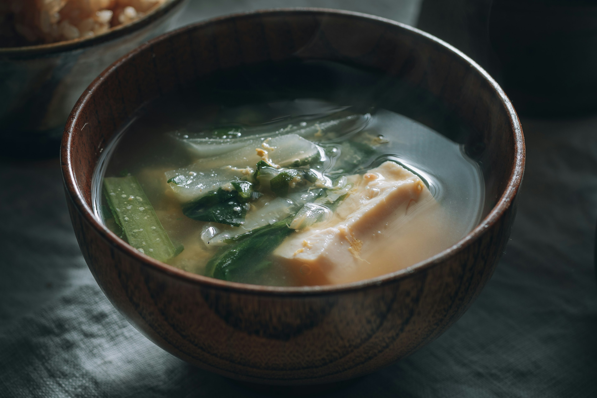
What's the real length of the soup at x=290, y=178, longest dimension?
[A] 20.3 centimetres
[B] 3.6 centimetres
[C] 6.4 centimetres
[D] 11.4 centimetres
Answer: [D]
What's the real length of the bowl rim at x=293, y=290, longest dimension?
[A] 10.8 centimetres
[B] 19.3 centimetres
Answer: [A]
